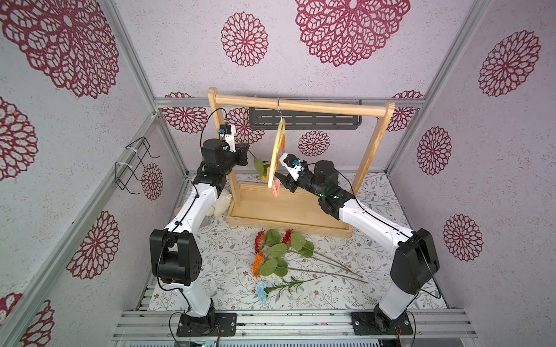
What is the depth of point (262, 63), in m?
0.843
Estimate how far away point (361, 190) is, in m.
1.158
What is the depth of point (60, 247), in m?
0.544
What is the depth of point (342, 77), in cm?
88.5
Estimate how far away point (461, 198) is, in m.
0.800
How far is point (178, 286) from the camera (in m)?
0.524
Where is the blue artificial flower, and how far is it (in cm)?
(261, 290), 78.8 cm
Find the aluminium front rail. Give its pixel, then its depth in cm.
(429, 323), 77.5 cm
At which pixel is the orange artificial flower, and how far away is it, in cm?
(262, 266), 81.8 cm
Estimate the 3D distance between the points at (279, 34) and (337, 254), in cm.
88.7
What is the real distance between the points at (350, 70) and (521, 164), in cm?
62.0
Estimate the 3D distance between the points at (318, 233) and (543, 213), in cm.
66.1
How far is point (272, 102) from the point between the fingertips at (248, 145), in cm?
23.6
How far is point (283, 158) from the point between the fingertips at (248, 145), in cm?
24.6
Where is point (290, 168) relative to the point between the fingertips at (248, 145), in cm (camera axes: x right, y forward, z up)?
15.0, -18.3, -11.1
